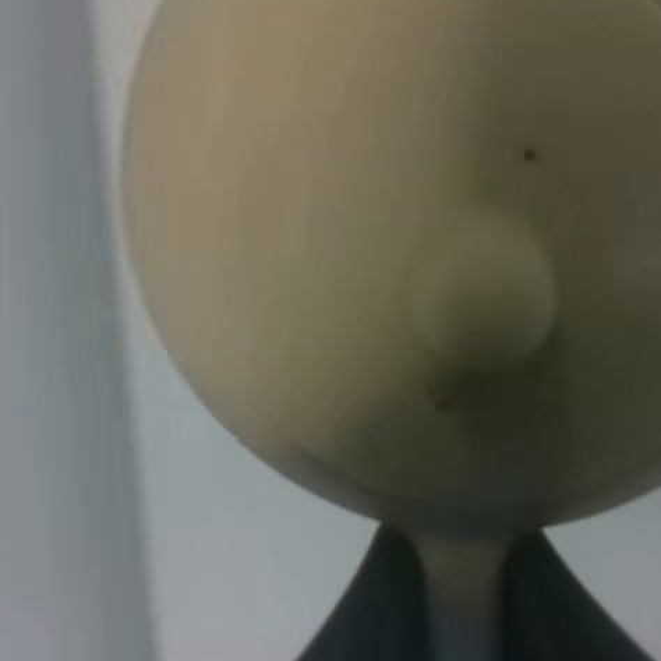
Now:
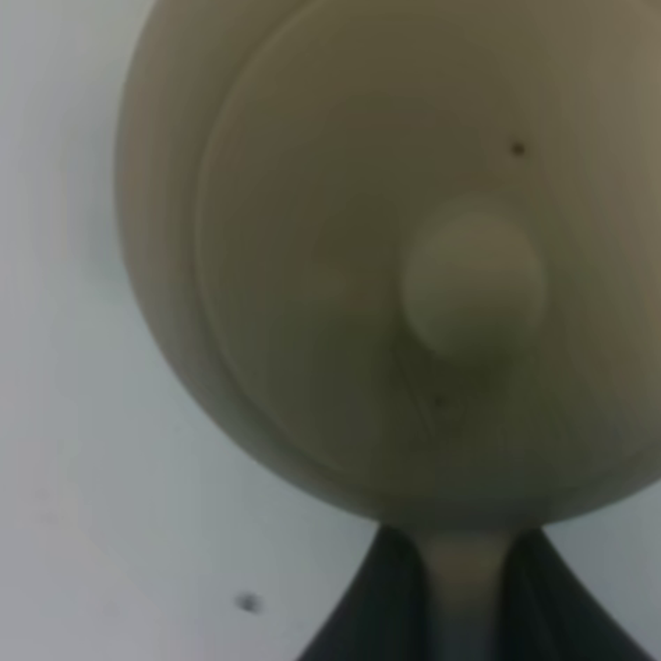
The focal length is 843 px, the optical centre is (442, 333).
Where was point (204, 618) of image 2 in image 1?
out of view
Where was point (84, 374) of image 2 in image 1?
[331, 520]
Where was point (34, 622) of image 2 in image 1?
out of view
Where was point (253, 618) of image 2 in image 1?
out of view
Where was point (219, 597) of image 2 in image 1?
out of view
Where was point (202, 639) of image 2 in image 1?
out of view
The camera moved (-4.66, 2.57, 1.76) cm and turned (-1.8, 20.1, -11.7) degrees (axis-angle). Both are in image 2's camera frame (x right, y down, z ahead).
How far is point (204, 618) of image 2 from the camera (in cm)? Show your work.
In image 1: out of view, so can't triangulate
Depth by eye ~ 25.7 cm
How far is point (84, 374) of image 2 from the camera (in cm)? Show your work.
In image 1: (331, 520)
Lens distortion: small
With the camera's turn undone = (331, 520) rotated by (1.8, -20.1, 11.7) degrees = (-34, 452)
Disparity in x = -34 - 84 = -118 px
Pixels from centre = -34 - 442 = -476 px
Depth = (focal length * move right - pixels from centre * move ahead) / disparity = (843 * (-4.66) - (-476) * 1.76) / (-118) = (-3928.38 - (-837.76)) / (-118) = -3090.62 / (-118) = 26.2 cm
